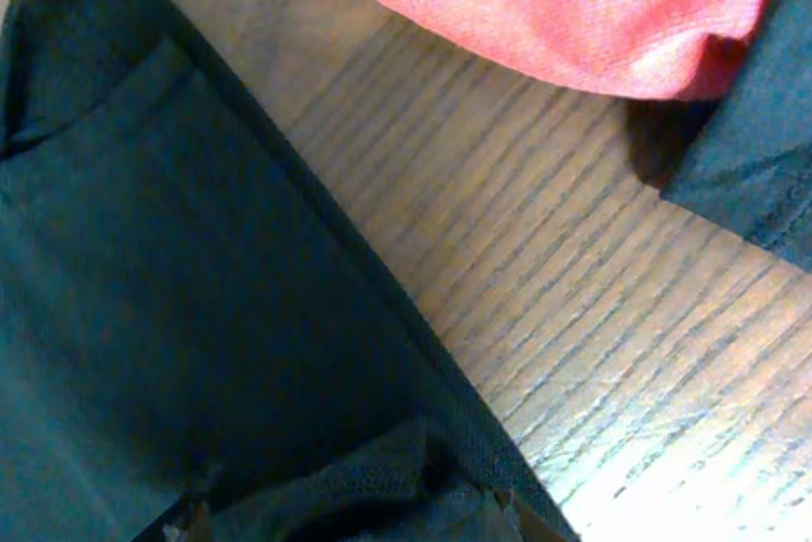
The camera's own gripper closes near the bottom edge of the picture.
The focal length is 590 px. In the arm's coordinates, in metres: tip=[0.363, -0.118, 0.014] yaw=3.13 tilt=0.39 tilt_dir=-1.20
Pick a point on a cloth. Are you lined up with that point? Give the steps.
Cloth: pixel (631, 48)
Where the gripper would land: (357, 497)
Error right in the image ~ 0.043 m
Error up in the image ~ 0.077 m
Image right, in the arm's axes = (cos(yaw), sin(yaw)) = (cos(3.13), sin(3.13)) = (-1.000, 0.012)
Image up, in the arm's axes = (-sin(yaw), cos(yaw)) = (-0.012, -1.000)
Move = error right * image right + error up * image up = 0.043 * (-1.000, 0.012) + 0.077 * (-0.012, -1.000) = (-0.044, -0.076) m
New position = tip + move = (0.363, -0.118) + (-0.044, -0.076) = (0.319, -0.194) m
Length of the move = sqrt((-0.044)**2 + (-0.076)**2) = 0.088 m
Lined up (within 0.02 m)? 0.088 >= 0.02, so no
